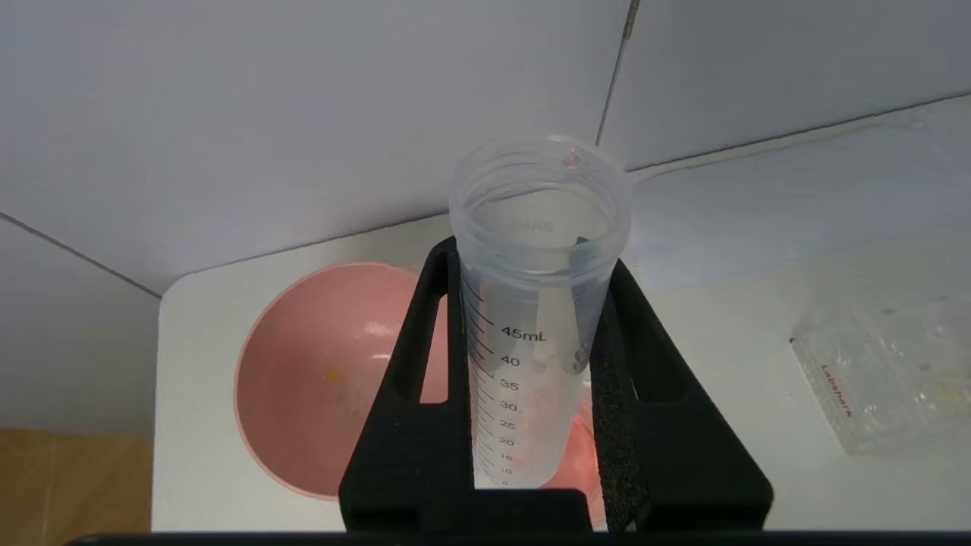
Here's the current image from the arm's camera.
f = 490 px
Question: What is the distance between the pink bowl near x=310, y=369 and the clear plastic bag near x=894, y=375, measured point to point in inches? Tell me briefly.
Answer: It comes to 17.0 inches.

